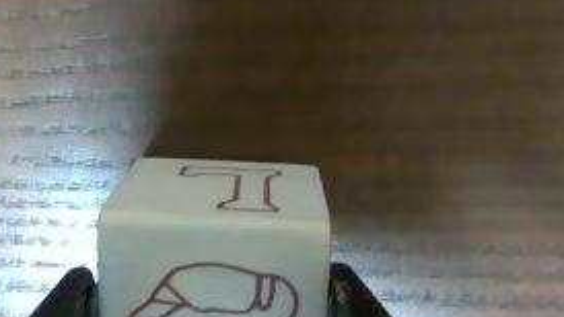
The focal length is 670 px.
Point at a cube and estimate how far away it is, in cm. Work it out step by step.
Location: (213, 264)
Edge pixels: (100, 284), (326, 297)
Size in pixels = √((326 − 100)² + (297 − 284)²) = 226 px
Physical size ≈ 2.9 cm
Depth = focal length × physical size / size in pixels = 670 × 2.9 / 226 = 8.6 cm
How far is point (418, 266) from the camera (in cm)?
11.3
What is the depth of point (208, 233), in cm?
8.5
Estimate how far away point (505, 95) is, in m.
0.108
